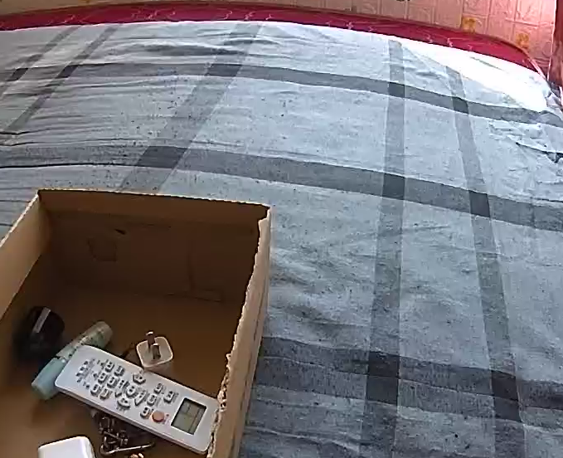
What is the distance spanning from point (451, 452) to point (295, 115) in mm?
557

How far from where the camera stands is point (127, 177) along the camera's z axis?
2.102 ft

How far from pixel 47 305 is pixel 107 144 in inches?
12.55

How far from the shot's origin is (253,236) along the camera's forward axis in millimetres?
435

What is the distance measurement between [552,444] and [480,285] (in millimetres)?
193

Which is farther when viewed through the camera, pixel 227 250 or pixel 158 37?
pixel 158 37

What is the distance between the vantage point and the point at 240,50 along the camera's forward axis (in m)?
0.96

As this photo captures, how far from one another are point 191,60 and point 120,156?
1.093 feet

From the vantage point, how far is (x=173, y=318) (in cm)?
46.1

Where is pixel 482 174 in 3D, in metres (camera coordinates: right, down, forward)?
(0.287, -0.086, 0.689)

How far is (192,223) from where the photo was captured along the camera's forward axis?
43.3 centimetres

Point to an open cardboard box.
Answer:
(238, 363)

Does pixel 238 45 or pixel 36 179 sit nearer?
pixel 36 179

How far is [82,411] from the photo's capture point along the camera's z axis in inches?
14.78

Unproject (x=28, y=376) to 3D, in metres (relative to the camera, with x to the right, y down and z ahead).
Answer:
(-0.222, 0.124, 0.395)

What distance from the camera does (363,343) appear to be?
1.472 ft

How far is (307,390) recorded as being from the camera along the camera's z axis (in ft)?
1.34

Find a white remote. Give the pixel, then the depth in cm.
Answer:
(138, 397), 36.4 cm

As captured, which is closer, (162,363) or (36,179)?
(162,363)
